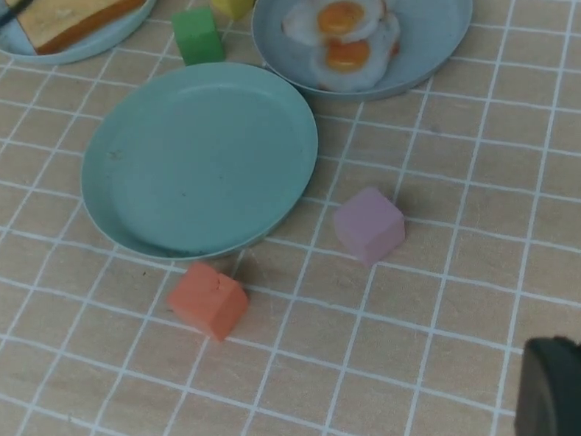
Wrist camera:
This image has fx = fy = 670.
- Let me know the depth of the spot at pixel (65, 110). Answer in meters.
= 0.62
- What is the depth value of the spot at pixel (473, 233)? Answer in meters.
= 0.47
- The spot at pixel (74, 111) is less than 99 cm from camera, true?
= Yep
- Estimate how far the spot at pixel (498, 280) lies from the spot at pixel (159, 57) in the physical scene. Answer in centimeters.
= 37
